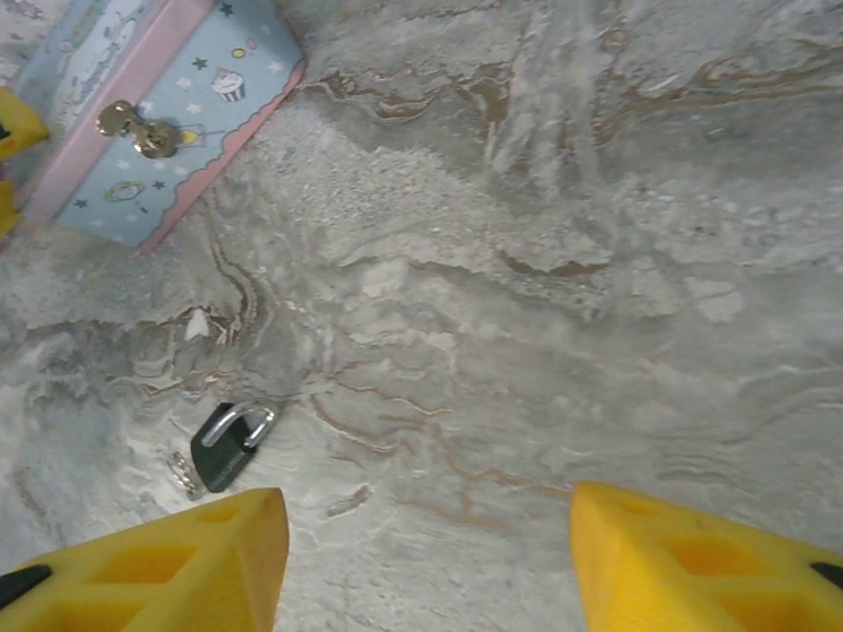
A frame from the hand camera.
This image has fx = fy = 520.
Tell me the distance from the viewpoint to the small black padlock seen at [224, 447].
9in.

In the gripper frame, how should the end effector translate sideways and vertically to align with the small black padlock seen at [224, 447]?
4in left, then 3in down.

